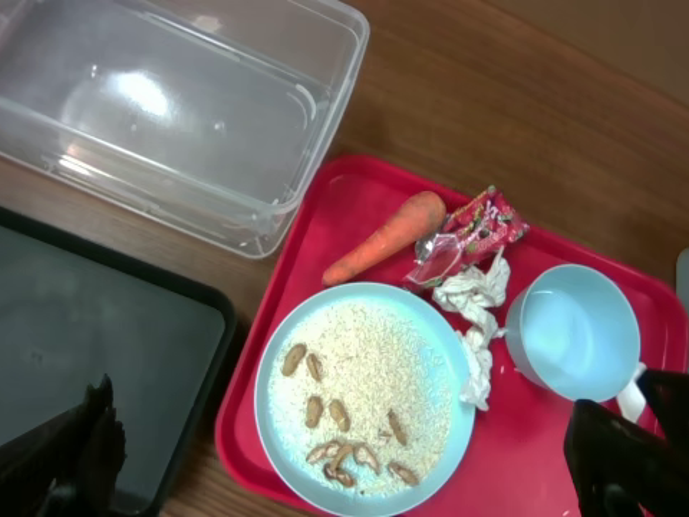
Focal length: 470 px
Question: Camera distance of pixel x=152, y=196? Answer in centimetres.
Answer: The camera is 39.5 cm from pixel x=152, y=196.

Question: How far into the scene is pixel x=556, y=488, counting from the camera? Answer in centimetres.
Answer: I'd estimate 41.0 cm.

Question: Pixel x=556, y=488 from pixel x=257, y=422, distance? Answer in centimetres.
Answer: approx 27.2 cm

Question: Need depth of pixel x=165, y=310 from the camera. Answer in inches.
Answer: I'd say 14.9 in.

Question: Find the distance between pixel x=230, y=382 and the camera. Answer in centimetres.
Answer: Around 36.3 cm.

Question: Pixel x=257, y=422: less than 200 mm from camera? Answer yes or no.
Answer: No.

